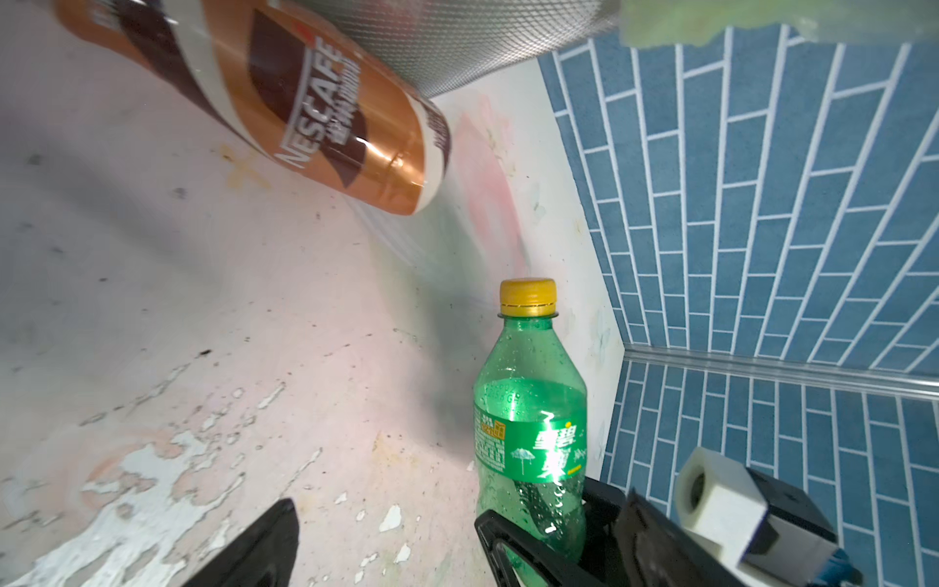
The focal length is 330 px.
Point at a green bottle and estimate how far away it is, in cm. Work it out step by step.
Pixel: (529, 390)
Endpoints: (474, 419), (586, 419)
Apparent span = 586 - 474 = 112 px
True span: about 6.0 cm
Depth = focal length * true span / apparent span = 330 * 6.0 / 112 = 17.7 cm
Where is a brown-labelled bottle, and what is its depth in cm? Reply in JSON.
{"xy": [265, 66], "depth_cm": 11.8}
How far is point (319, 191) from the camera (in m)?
0.19
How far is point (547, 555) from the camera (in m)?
0.16
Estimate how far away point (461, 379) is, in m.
0.30
